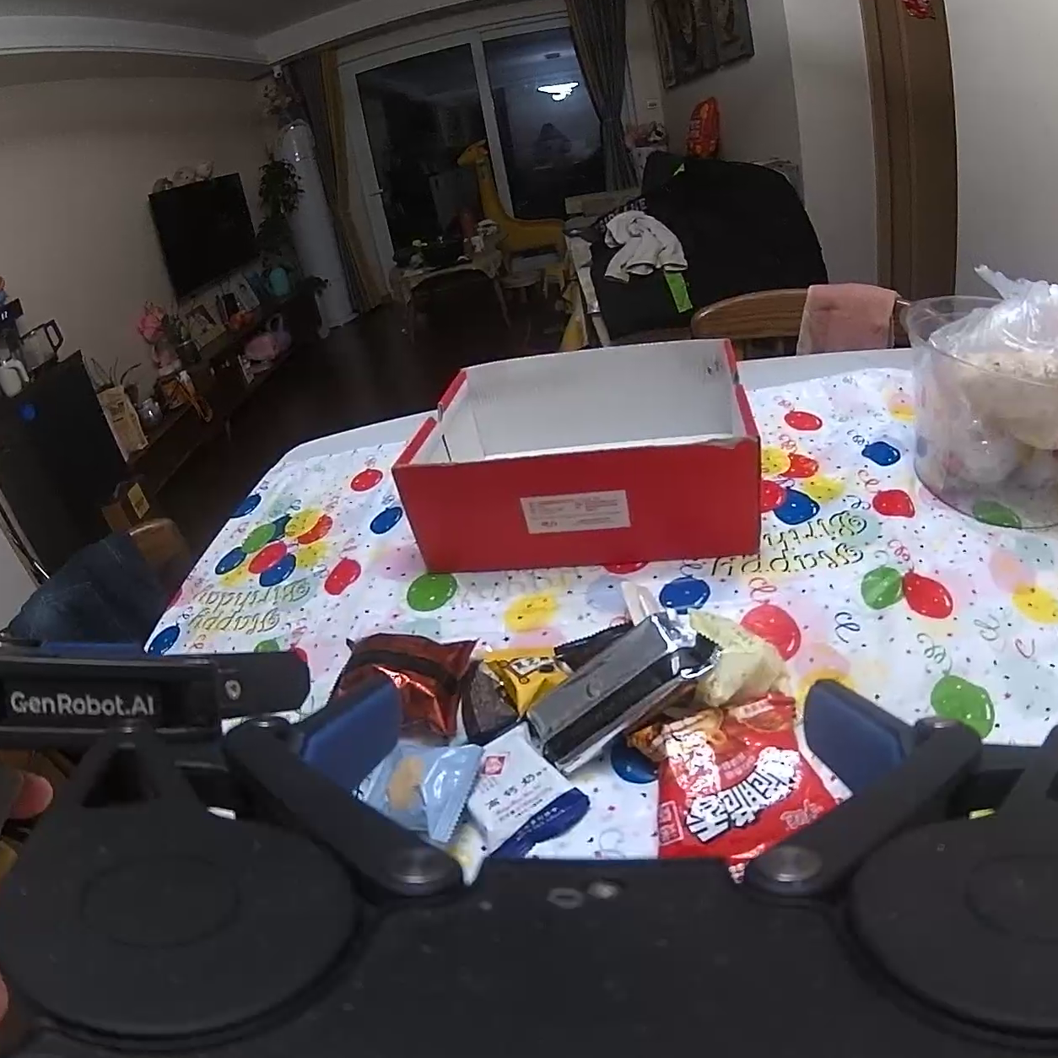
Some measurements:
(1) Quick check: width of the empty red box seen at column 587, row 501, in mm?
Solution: Best guess: 276 mm.
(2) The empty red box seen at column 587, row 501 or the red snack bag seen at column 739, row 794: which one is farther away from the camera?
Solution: Farther: the empty red box
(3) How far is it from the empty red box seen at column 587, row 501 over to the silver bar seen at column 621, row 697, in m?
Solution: Approximately 0.171 m.
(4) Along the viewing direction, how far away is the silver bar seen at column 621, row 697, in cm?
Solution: Approximately 34.8 cm.
